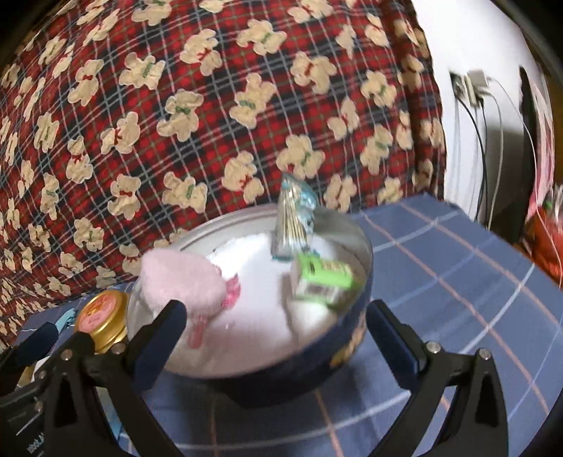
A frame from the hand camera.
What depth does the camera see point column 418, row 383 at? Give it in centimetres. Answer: Its depth is about 5.1 cm.
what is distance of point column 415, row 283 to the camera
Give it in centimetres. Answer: It's 20.8 cm away.
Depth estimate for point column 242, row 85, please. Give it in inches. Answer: It's 9.8 in away.
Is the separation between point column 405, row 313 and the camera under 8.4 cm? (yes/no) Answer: No.
